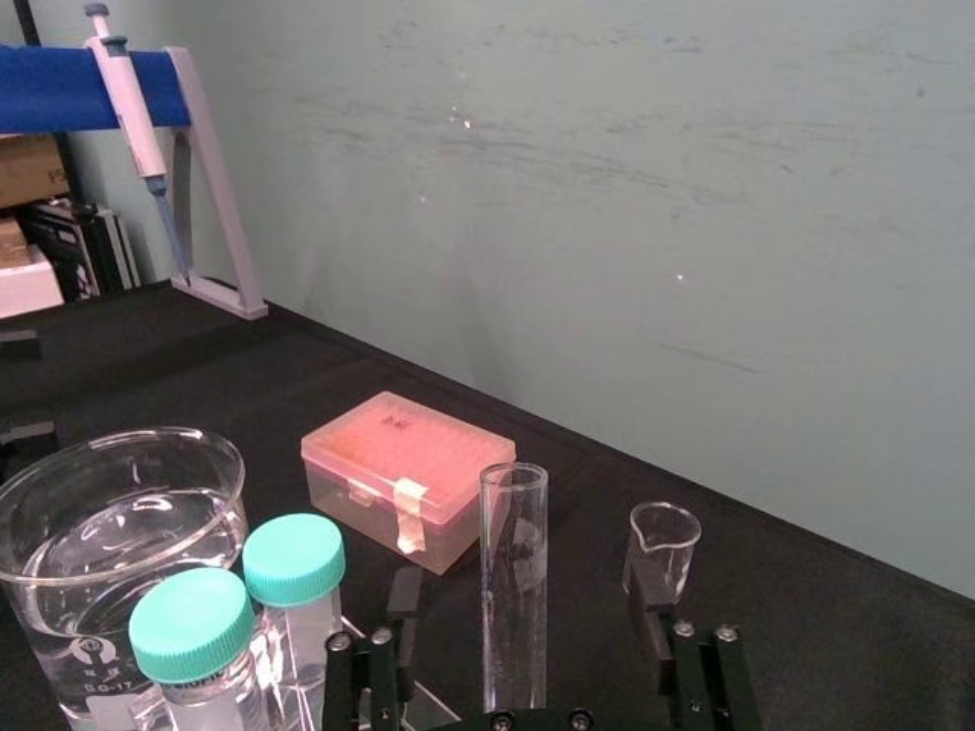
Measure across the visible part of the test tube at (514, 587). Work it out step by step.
Actual span: about 1.8 cm
Edge pixels: (482, 587), (546, 587)
Apparent span = 546 - 482 = 64 px
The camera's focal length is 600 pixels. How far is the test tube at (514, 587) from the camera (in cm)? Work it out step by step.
Depth = focal length * actual span / apparent span = 600 * 1.8 / 64 = 16.9 cm
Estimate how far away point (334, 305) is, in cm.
113.4
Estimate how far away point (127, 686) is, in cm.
22.7
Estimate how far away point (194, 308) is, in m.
0.71
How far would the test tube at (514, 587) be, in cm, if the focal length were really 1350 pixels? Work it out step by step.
Depth = focal length * actual span / apparent span = 1350 * 1.8 / 64 = 38.0 cm
